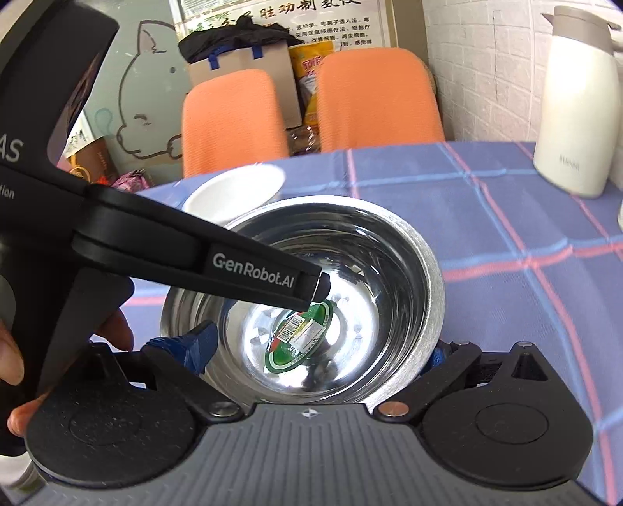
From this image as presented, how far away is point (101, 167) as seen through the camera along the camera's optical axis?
4.230 ft

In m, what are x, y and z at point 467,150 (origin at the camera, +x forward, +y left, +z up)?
(0.387, -0.243, 0.164)

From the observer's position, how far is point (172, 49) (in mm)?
1029

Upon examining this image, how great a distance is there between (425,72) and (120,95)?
1.513 m

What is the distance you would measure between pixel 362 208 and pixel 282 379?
97 millimetres

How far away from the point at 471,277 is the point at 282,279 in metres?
0.186

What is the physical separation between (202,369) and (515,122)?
774 mm

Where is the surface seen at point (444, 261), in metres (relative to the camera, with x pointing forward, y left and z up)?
(0.233, -0.114, -0.006)

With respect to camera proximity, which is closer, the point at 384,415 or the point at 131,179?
the point at 384,415

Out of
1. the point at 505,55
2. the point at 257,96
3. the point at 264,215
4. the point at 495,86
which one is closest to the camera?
the point at 264,215

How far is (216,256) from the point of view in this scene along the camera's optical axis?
0.078m

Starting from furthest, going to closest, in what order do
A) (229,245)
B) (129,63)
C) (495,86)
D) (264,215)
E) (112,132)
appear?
(112,132), (129,63), (495,86), (264,215), (229,245)

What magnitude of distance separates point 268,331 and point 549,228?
297mm

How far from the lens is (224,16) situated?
3.000 ft

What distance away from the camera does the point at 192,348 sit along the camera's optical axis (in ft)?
0.327

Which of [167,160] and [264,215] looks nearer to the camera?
[264,215]

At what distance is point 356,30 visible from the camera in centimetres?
95.4

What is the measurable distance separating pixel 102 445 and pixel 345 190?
1.116 feet

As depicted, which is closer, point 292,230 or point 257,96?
point 292,230

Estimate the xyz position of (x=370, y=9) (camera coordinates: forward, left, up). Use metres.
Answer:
(0.876, -0.244, 1.029)

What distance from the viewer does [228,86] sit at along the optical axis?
753 millimetres

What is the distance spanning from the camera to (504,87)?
1.718ft

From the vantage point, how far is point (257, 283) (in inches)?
3.41
